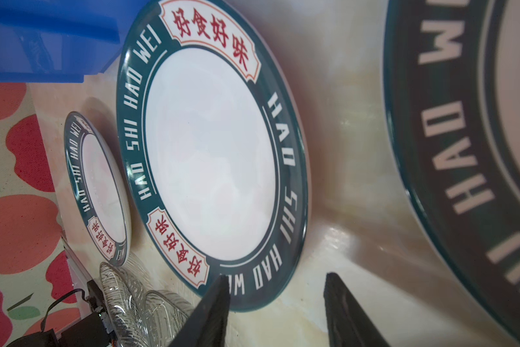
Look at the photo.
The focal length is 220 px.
Of the two objects the rimmed plate near (98, 187) and the blue bin near (46, 26), the farther one from the fingertips is the rimmed plate.
the location of the rimmed plate near (98, 187) relative to the lettered plate near (215, 157), in camera left/right, up/down, forward/back: 196 millimetres to the left, 34 millimetres down and 145 millimetres forward
